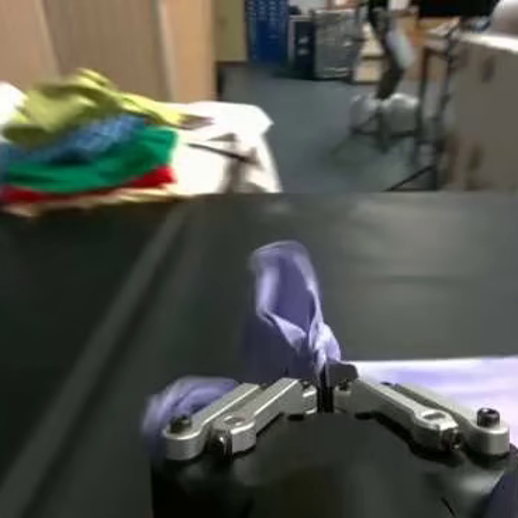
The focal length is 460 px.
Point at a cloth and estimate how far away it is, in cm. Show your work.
Position in the image: (142, 154)
Edges: (19, 186), (173, 145)
Apparent size = √((173 - 19)² + (186 - 145)²) = 159 px
Real size ≈ 22.9 cm
Depth = focal length × real size / apparent size = 460 × 22.9 / 159 = 66.3 cm
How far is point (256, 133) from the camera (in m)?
1.010
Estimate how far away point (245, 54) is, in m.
7.536
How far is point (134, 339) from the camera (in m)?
0.371
